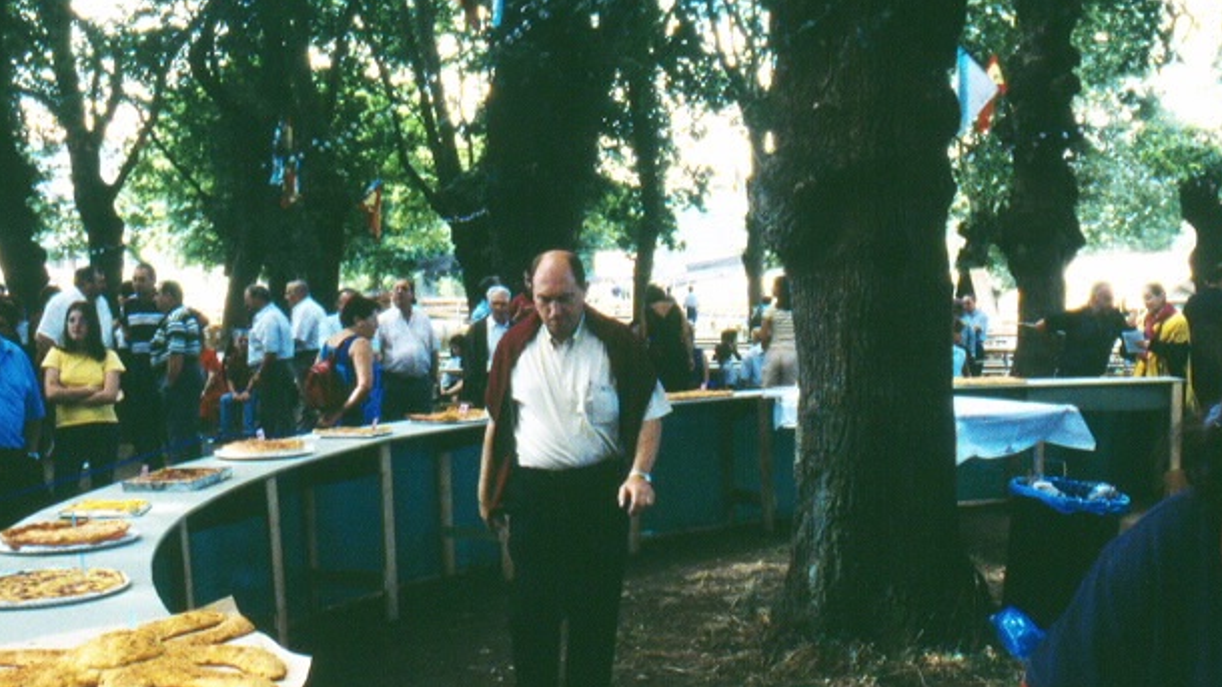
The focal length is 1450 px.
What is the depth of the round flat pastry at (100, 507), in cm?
595.7
